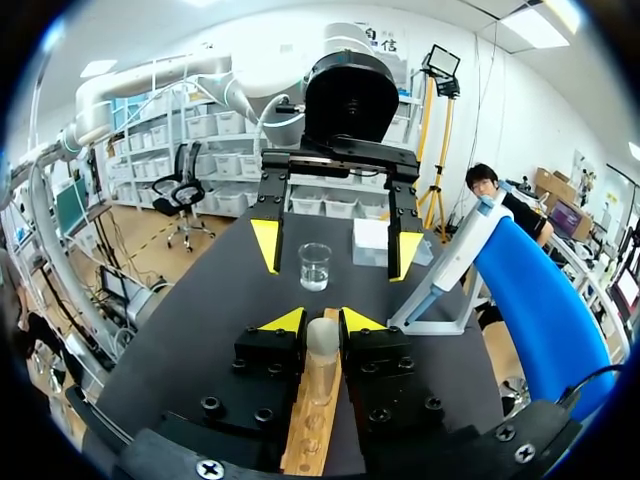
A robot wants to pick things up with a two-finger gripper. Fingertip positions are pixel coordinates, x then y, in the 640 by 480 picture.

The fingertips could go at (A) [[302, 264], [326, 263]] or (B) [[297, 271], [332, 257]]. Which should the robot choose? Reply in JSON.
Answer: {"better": "B", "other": "too_narrow"}

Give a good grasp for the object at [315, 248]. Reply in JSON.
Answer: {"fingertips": [[293, 263], [335, 264]]}

